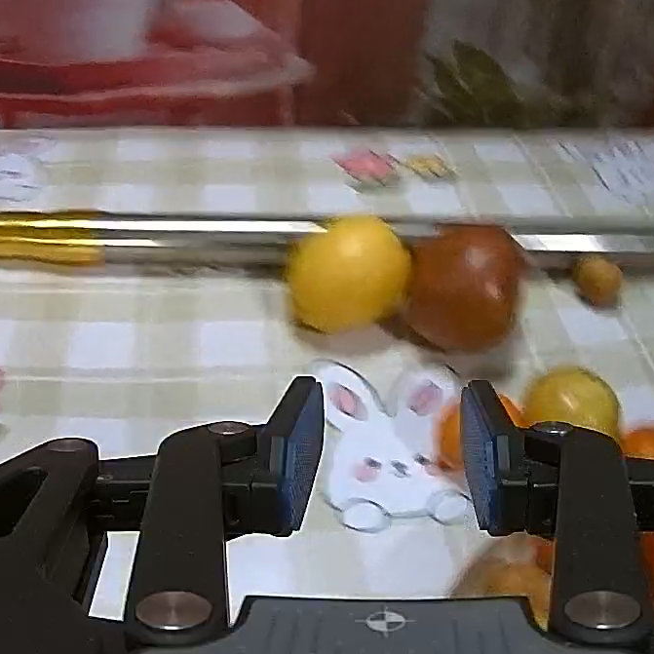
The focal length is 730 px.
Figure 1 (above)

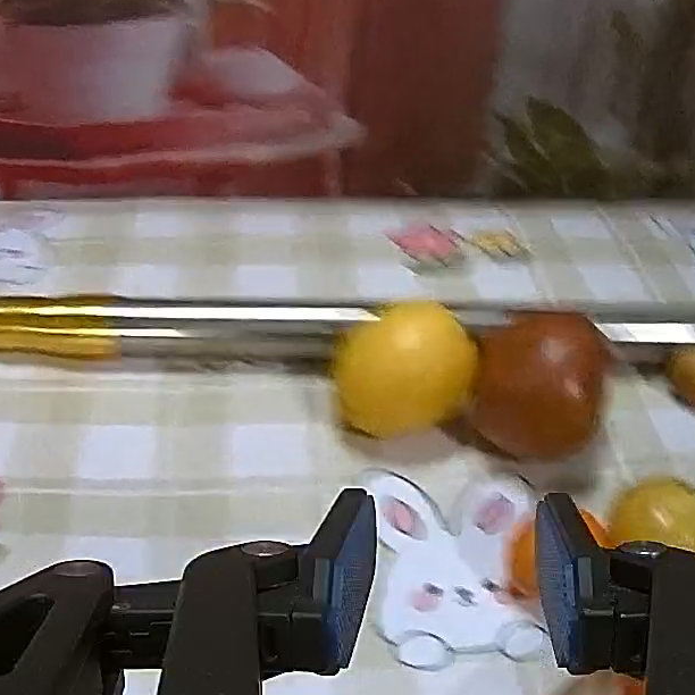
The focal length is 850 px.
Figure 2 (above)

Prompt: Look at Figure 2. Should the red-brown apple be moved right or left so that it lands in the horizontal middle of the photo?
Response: left

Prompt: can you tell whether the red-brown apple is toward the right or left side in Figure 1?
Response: right

